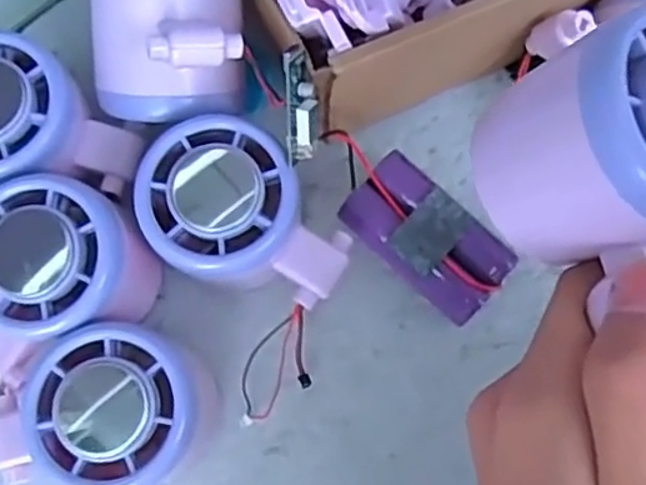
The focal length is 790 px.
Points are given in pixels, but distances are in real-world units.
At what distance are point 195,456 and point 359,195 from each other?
0.386 ft

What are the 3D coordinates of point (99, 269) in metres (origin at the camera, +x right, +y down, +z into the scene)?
(-0.074, 0.009, 0.267)

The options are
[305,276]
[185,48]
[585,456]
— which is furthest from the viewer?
[305,276]

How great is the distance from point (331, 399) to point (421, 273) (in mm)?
59

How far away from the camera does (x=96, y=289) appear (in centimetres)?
26.6

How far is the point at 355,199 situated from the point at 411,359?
0.214 ft

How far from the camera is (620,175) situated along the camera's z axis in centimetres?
17.5

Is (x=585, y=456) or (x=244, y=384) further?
(x=244, y=384)

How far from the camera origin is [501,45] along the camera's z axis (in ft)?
1.00

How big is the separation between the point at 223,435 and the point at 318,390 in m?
0.04

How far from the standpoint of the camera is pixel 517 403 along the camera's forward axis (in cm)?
18.9

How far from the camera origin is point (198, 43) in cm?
26.1

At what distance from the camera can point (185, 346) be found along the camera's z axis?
0.31 m

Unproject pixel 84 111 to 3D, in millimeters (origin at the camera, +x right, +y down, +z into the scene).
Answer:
(-90, -49, 302)

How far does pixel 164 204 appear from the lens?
270 millimetres

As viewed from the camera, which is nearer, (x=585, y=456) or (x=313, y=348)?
(x=585, y=456)

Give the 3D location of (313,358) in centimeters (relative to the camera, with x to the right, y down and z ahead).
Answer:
(-0.4, 4.5, 30.7)

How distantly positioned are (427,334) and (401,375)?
19 mm

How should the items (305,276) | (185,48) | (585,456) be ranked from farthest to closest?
(305,276)
(185,48)
(585,456)

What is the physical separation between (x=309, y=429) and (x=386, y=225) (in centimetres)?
8.3

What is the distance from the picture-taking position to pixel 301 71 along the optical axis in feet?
0.85

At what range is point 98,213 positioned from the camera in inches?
10.62

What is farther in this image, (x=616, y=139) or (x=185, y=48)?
(x=185, y=48)
